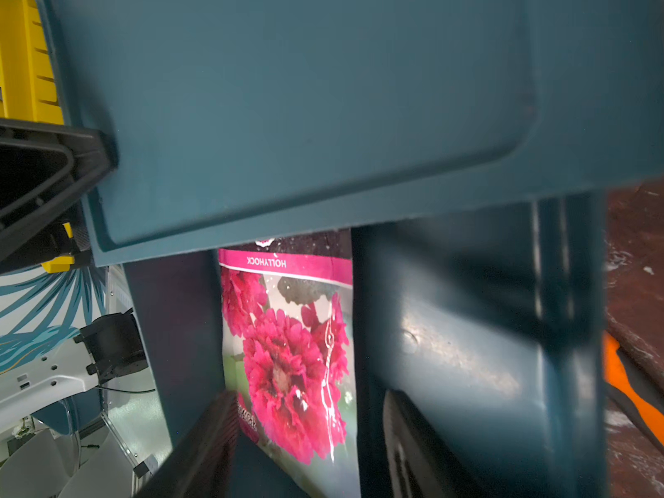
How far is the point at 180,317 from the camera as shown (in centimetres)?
16.6

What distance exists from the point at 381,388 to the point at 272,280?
7.7 cm

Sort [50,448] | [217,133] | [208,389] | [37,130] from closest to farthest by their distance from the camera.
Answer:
[217,133], [37,130], [208,389], [50,448]

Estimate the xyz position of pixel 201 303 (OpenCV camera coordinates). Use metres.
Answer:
(-0.086, 0.034, 0.177)

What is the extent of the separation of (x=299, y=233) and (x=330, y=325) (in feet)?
0.23

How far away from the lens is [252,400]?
165mm

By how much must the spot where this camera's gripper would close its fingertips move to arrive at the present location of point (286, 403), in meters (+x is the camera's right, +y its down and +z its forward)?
(-0.017, 0.026, 0.050)

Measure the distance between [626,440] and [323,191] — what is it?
31.0cm

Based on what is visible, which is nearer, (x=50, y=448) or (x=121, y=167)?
(x=121, y=167)

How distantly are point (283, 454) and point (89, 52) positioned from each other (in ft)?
0.67

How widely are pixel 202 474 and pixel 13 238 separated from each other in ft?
0.40

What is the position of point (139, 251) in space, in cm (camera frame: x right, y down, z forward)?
(-7.4, 0.1, 10.1)

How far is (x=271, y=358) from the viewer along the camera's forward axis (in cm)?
15.0

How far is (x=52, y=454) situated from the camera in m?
1.47

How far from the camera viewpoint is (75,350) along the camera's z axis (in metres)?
0.36

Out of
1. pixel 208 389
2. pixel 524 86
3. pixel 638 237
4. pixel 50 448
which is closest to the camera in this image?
pixel 524 86

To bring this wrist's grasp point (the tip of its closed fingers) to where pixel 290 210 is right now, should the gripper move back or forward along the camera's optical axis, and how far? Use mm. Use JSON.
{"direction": "back", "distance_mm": 30}

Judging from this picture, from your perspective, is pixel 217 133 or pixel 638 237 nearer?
pixel 217 133

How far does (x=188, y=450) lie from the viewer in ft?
0.22

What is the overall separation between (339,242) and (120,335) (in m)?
0.44

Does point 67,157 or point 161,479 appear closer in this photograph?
point 161,479

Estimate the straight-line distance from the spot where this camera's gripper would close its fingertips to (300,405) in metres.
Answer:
0.05

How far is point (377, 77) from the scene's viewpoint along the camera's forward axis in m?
0.05

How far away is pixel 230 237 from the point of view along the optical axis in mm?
76

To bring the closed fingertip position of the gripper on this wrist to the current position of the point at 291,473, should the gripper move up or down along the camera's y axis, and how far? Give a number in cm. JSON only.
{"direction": "down", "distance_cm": 6.8}

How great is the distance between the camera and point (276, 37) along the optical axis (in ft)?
0.21

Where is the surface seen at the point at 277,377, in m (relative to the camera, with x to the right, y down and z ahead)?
(-0.030, 0.064, 0.148)
